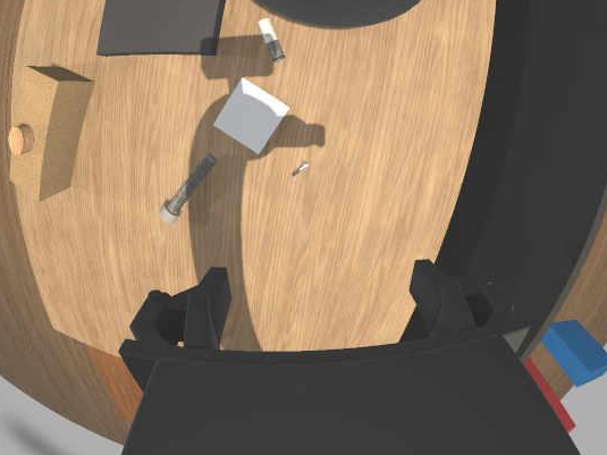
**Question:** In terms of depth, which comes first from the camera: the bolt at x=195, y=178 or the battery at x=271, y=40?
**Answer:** the battery

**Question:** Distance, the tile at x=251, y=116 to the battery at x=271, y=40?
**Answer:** 0.089 m

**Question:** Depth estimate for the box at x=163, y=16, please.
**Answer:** 0.237 m

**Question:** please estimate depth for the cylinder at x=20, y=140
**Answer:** 0.221 m

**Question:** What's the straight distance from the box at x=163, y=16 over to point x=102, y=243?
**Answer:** 0.336 m

